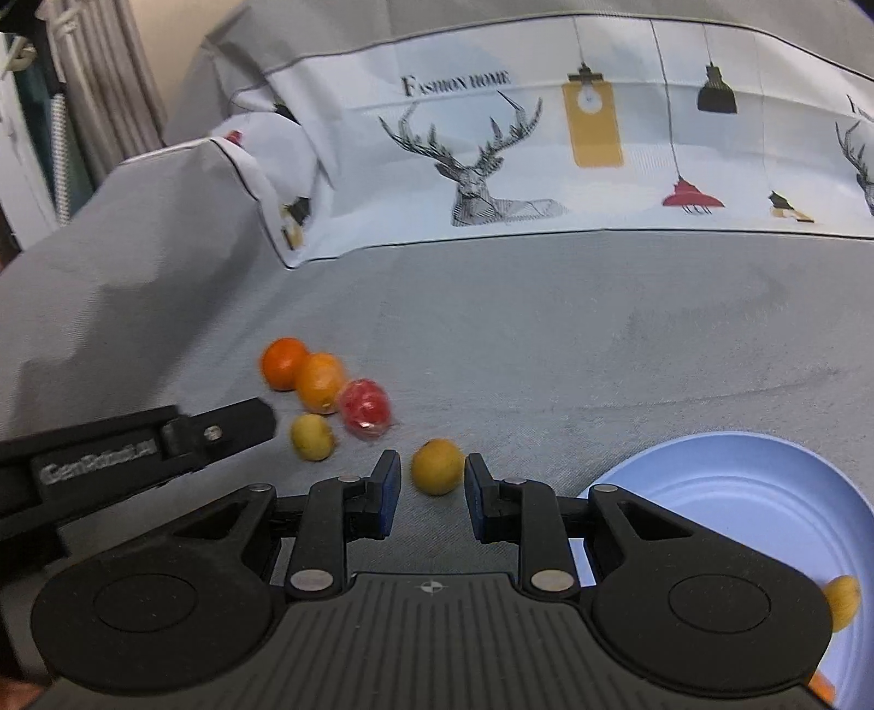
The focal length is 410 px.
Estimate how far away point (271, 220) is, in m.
0.395
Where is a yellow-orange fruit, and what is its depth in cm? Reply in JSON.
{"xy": [437, 467], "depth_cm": 19.3}
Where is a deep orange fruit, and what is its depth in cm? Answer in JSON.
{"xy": [283, 363], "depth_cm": 26.8}
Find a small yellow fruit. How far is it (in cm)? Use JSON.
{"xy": [312, 436], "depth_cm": 22.0}
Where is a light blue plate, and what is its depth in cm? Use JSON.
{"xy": [765, 492], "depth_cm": 14.4}
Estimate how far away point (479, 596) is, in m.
0.055
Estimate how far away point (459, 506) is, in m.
0.195
